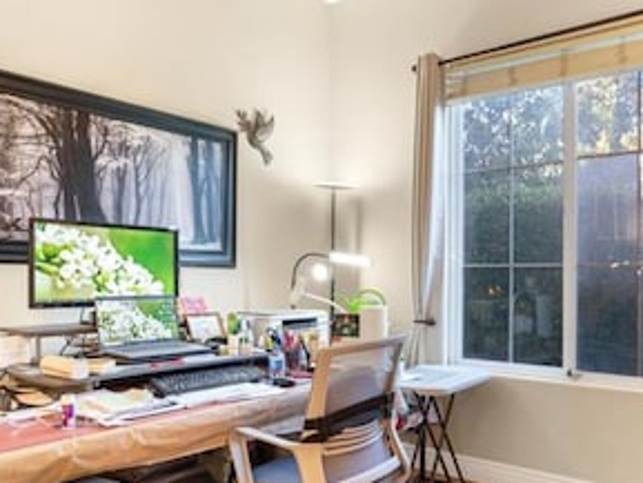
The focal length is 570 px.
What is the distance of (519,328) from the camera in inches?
121

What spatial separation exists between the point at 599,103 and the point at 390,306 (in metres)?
1.72

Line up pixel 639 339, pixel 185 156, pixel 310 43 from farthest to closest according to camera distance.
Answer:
pixel 310 43 > pixel 185 156 > pixel 639 339

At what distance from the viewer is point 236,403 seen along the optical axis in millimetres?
2096

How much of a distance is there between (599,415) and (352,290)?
1774 millimetres

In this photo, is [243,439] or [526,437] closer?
[243,439]

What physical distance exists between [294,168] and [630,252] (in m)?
2.10

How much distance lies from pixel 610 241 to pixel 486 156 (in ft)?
2.99

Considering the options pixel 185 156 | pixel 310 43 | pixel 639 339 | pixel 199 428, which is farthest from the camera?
pixel 310 43

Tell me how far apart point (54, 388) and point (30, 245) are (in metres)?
0.54

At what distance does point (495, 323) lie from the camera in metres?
3.19

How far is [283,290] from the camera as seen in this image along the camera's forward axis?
12.0ft

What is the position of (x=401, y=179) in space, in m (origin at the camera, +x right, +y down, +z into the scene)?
(0.53, -0.39, 3.58)

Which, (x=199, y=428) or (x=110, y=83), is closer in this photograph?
(x=199, y=428)

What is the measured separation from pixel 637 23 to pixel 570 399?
6.20ft

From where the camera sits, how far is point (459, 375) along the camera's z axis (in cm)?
295

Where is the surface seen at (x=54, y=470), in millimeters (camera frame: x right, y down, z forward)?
(-680, 614, 1674)

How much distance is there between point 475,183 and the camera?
10.9 ft

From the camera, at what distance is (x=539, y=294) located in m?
2.98

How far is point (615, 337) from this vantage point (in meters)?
2.66

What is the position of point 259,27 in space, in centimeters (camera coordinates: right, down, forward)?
(-32, -126, 358)

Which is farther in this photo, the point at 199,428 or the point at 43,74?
the point at 43,74

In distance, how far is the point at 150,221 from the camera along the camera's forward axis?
3.03m
